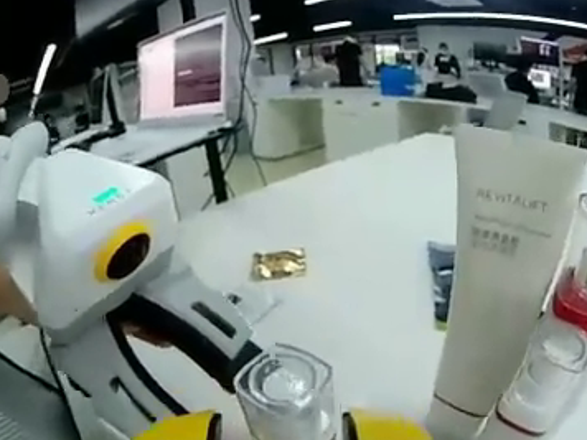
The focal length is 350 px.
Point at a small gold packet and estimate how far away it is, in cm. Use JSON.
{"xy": [272, 266], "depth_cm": 41.5}
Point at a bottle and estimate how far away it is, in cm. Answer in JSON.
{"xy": [286, 397], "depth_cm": 11.0}
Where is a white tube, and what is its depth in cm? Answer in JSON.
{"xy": [516, 180], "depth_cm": 11.7}
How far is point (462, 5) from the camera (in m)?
3.58
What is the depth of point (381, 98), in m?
2.45
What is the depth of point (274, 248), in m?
0.46
